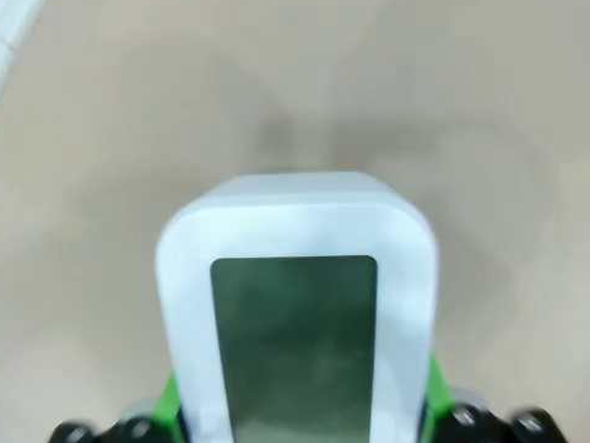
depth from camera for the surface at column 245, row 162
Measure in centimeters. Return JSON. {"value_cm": 20.3}
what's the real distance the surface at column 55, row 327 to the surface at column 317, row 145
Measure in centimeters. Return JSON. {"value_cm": 18.7}
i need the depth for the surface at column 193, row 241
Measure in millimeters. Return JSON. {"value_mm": 103}
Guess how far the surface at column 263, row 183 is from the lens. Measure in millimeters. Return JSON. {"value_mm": 128}
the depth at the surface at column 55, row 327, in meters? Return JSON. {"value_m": 0.239}
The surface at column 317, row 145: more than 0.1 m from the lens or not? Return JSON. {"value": true}
